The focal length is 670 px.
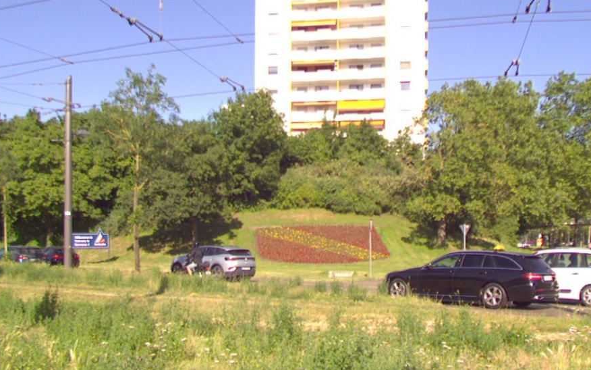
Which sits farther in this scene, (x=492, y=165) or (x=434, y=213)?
(x=492, y=165)

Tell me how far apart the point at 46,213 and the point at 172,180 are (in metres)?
17.3

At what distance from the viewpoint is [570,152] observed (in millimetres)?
70957

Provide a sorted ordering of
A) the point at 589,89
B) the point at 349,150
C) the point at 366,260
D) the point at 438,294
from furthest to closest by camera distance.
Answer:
the point at 589,89
the point at 349,150
the point at 366,260
the point at 438,294

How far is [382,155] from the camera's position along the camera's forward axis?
6587 centimetres

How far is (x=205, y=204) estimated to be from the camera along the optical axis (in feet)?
144

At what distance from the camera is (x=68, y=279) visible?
2186 cm

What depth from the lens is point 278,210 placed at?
5451cm

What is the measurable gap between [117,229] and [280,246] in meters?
11.7

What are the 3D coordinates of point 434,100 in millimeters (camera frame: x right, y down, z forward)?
(9554, -5654, 47012)

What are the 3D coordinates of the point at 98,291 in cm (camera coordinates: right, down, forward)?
(-599, 314, 2029)

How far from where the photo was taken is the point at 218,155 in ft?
145

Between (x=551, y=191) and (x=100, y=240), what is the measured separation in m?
46.5

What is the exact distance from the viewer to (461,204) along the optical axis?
4812 cm

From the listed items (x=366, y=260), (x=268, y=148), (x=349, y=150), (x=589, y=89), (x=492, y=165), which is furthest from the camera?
(x=589, y=89)

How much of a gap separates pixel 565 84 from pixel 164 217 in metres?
50.0

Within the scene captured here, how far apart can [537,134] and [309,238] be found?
36.7 m

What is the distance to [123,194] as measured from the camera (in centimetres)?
5474

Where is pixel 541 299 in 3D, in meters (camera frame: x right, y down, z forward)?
(5.99, 2.72, 16.29)

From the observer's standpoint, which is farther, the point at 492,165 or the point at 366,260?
the point at 492,165

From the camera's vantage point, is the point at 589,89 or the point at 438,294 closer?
the point at 438,294

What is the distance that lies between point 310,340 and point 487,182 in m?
38.6

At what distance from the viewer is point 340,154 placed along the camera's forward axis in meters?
62.5
